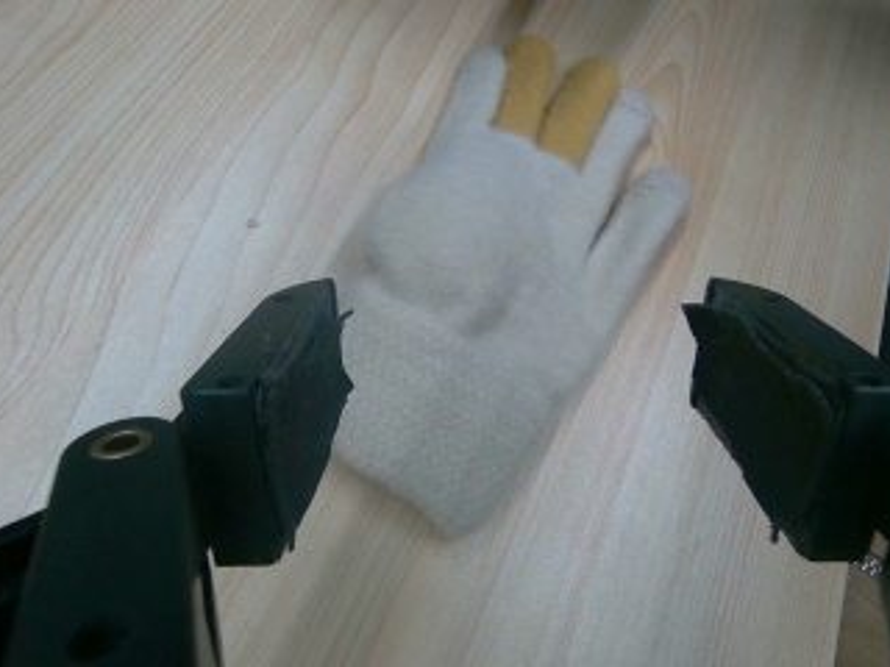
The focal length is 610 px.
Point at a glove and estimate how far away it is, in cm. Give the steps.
Pixel: (496, 257)
Endpoints: (379, 202), (605, 350)
Apparent size = √((605 − 379)² + (350 − 202)²) = 270 px
True size ≈ 9.1 cm
Depth = focal length × true size / apparent size = 610 × 9.1 / 270 = 20.6 cm
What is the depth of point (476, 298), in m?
0.188
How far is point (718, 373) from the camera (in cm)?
9.9
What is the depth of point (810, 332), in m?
0.086
